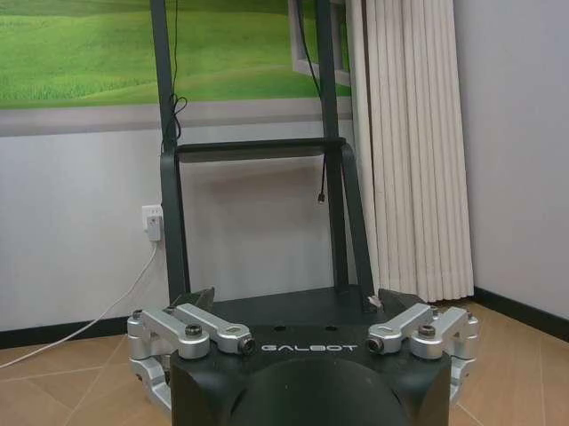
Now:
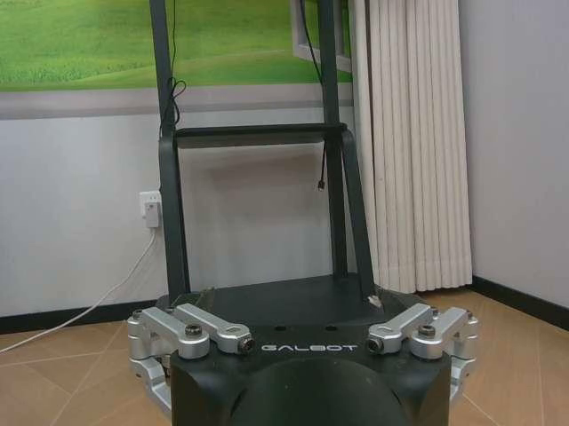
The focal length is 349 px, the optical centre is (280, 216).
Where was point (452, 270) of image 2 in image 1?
[453, 281]
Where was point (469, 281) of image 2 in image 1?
[471, 293]
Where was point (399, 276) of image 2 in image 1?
[400, 288]
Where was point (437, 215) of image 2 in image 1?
[437, 226]
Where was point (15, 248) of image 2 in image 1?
[18, 262]
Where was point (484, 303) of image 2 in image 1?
[485, 314]
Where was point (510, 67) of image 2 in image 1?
[506, 80]
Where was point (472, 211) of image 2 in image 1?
[472, 223]
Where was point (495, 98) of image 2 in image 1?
[492, 111]
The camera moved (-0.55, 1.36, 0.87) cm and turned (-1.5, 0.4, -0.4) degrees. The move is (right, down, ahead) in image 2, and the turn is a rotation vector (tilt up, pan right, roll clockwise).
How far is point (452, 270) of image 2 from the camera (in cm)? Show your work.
In image 1: (453, 281)
Lens distortion: small
Corrected for the turn = (453, 281) rotated by (1.5, -0.4, 0.4) degrees = (449, 273)
Parallax in x = 449 - 452 = -3 px, too small to triangulate
Depth ≈ 120.5 cm
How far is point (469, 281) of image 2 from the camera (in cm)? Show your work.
In image 1: (471, 293)
Lens distortion: small
Corrected for the turn = (471, 293) rotated by (1.5, -0.4, 0.4) degrees = (466, 285)
Parallax in y = 285 - 281 = 4 px, too small to triangulate
Depth ≈ 122.0 cm
